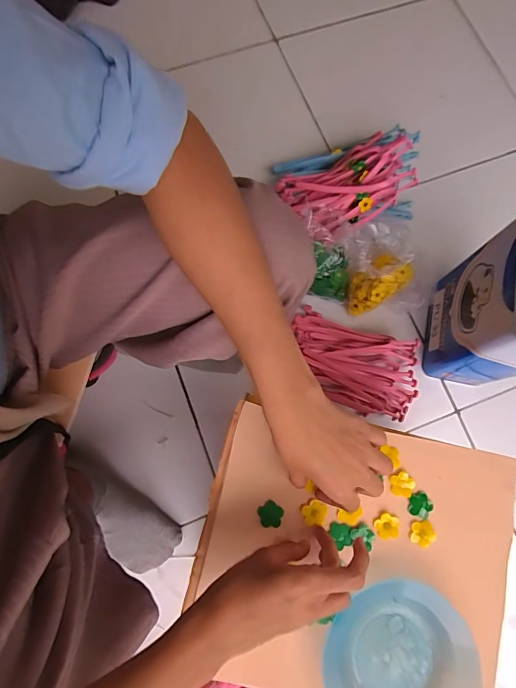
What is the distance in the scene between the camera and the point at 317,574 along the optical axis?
0.299 m

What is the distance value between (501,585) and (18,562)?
0.415 metres

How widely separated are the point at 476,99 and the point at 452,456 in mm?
812

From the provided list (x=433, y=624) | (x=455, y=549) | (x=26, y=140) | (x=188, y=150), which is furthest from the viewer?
(x=455, y=549)

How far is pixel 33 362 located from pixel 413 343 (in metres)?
0.511

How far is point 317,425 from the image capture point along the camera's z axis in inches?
11.99

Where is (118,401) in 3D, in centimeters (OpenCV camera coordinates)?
(-21.9, 9.1, 63.8)

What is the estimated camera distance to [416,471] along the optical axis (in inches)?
15.82

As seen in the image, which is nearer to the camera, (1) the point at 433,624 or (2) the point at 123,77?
(2) the point at 123,77

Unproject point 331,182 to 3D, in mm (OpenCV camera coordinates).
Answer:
(116, -257, 643)

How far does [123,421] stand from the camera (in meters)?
0.633

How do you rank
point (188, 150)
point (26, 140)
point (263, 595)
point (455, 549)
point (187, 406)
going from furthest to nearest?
point (187, 406), point (455, 549), point (263, 595), point (188, 150), point (26, 140)

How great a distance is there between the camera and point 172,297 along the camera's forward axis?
35.5cm

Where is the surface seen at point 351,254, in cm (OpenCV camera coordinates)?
(14.4, -13.9, 62.6)

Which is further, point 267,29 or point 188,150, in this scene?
point 267,29

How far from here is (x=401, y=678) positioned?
35.0cm

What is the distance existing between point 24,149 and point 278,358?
19.4 centimetres

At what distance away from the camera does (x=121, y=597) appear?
0.436 metres

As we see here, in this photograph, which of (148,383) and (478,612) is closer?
(478,612)

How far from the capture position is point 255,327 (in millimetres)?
288

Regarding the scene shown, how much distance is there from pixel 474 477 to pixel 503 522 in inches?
1.88

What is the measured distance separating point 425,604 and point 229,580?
0.184 m

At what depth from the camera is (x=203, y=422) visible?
2.081 ft
